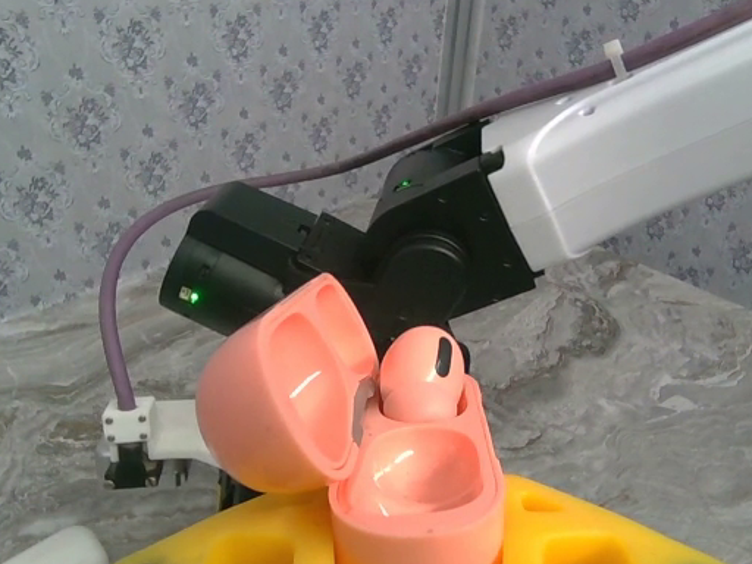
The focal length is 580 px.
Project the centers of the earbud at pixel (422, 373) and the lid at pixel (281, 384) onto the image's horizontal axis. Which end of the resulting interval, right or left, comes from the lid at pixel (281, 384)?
left
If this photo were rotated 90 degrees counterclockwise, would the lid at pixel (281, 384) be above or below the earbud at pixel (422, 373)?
below
